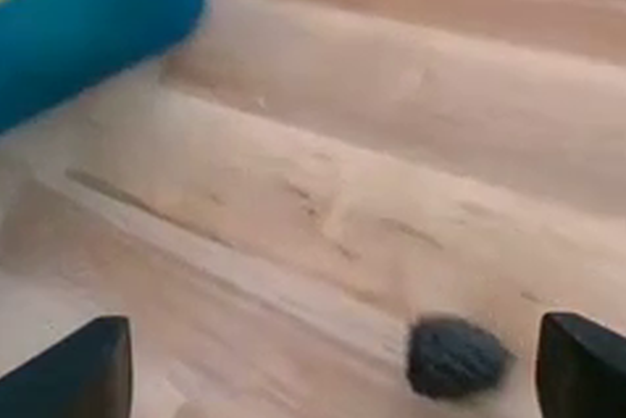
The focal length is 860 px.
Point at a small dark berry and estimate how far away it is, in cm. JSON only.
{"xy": [456, 361], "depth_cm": 21.8}
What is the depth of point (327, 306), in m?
0.262
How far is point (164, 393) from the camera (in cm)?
28.1
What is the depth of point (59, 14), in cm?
29.4
